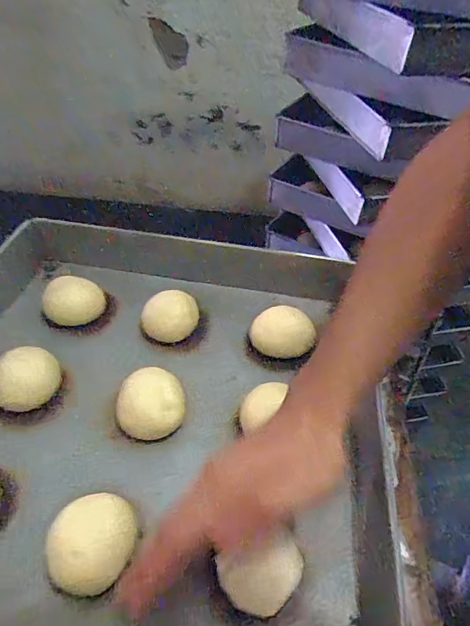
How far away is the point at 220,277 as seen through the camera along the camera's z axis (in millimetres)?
554

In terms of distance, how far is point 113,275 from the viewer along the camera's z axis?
1.871 ft

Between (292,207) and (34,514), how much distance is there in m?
0.38

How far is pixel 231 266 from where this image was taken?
1.783 feet

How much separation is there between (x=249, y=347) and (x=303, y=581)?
0.740 ft

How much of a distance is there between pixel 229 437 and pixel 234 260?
0.723 ft

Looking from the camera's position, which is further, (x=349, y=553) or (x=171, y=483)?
(x=171, y=483)

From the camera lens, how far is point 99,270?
0.57 meters

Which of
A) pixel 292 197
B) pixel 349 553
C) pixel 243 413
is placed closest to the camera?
pixel 349 553

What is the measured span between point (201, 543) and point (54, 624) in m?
0.11

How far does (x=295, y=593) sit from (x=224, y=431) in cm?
14.3

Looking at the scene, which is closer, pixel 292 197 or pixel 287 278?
pixel 292 197

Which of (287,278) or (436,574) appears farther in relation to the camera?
(287,278)

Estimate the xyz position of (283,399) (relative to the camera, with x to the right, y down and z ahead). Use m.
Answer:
(0.046, 0.083, 0.422)

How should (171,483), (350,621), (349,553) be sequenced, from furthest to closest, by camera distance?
(171,483) > (349,553) > (350,621)

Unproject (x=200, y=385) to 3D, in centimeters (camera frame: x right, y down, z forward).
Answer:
(-3.6, 7.6, 46.2)

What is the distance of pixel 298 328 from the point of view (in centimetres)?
48.0

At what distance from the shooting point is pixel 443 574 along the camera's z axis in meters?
0.33

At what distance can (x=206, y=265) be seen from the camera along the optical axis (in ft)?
1.79

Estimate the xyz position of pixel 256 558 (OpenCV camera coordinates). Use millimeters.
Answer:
(17, 190, 342)

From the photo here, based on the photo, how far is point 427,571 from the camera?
0.33 m

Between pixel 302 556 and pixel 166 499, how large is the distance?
4.66 inches

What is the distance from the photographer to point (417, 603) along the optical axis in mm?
324
